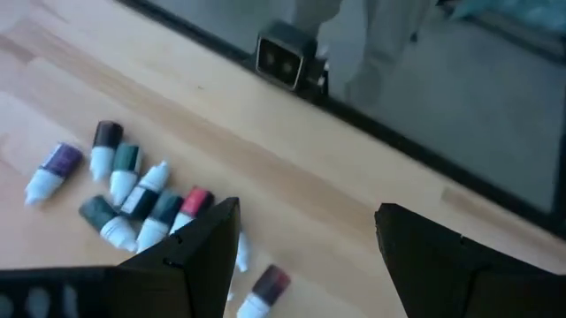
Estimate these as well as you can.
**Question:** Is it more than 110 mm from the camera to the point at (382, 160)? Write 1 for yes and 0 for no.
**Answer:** 1

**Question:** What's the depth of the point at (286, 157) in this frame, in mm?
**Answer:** 250 mm.

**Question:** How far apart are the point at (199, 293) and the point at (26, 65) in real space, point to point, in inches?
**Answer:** 12.2 in.

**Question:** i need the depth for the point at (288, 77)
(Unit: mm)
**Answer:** 256 mm.

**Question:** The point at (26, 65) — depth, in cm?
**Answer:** 25.8 cm.

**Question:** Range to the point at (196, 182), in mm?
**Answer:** 231 mm.

